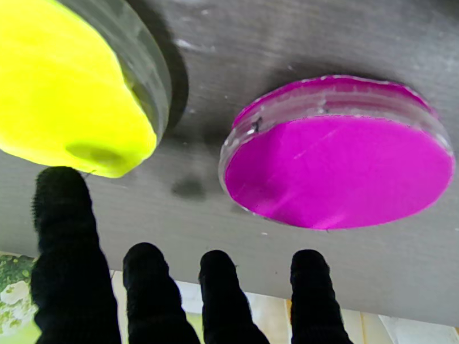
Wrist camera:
130 millimeters: is the magenta dish @ [338, 166] wider than that?
Answer: No.
For this image, determine the depth of the magenta dish @ [338, 166]. (Unit: mm) Roughly is fine.
Answer: 113
From the camera, how far is the yellow dish @ [3, 75]? (Unit: mm) Roughly is fine.
Answer: 89
